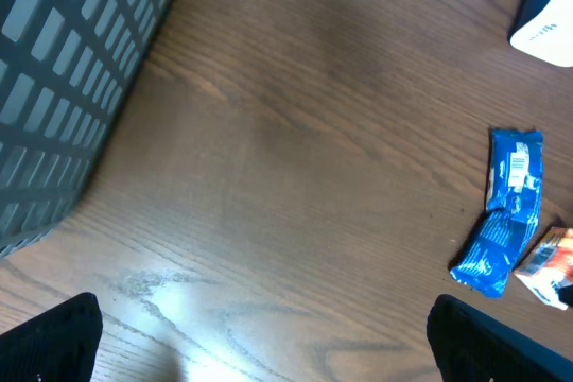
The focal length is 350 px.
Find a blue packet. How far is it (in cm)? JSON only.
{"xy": [508, 227], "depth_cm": 36.7}
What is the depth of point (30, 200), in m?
0.228
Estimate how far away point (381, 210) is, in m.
0.380
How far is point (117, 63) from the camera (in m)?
0.271
